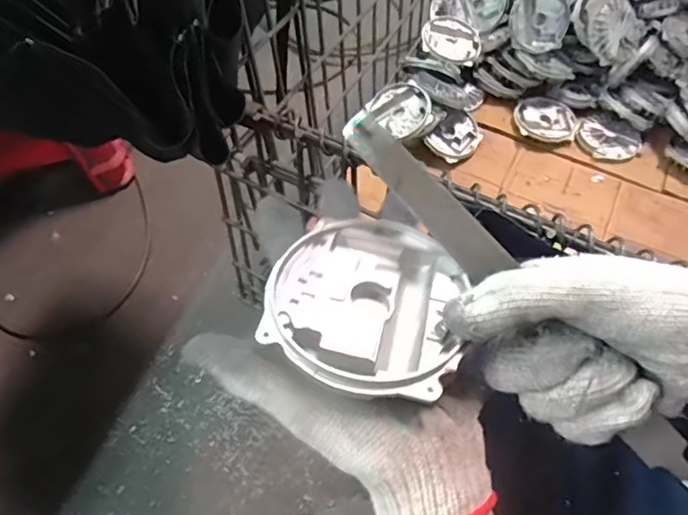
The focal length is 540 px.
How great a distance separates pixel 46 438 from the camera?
835mm

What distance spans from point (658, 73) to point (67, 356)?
1134 mm

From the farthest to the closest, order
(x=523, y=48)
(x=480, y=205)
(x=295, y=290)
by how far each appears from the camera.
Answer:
(x=523, y=48) > (x=480, y=205) > (x=295, y=290)

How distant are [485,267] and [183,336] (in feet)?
2.407

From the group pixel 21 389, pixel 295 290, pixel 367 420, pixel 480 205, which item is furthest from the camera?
pixel 21 389

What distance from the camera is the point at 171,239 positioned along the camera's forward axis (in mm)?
960

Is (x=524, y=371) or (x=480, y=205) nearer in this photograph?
(x=524, y=371)

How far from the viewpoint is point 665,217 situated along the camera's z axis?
88.2 centimetres

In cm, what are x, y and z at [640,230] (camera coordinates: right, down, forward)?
(48.1, -4.3, 87.6)

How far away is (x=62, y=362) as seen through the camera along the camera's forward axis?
89.4cm

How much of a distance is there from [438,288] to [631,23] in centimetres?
90.2

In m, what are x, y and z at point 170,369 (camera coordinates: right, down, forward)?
(-0.287, 0.185, 0.897)

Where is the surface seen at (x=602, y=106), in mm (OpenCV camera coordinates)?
(452, -264, 946)

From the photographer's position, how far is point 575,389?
26.8cm

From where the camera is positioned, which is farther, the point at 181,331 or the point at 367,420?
the point at 181,331

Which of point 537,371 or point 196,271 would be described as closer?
point 537,371

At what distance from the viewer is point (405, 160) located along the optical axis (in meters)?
0.294

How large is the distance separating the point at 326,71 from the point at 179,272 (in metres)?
0.440

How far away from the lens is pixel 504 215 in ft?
1.533

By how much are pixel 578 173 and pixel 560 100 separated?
0.156 meters

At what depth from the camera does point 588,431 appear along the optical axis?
27.7cm

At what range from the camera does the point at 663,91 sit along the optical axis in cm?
95.9
